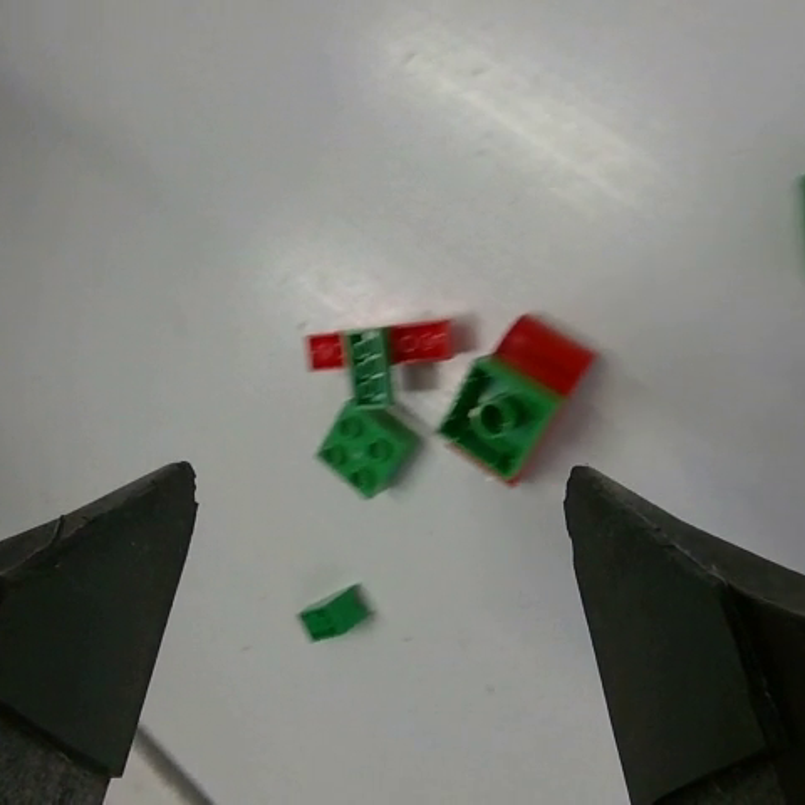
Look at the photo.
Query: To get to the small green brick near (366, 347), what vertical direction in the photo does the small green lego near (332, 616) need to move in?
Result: up
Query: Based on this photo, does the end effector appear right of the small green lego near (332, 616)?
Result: yes
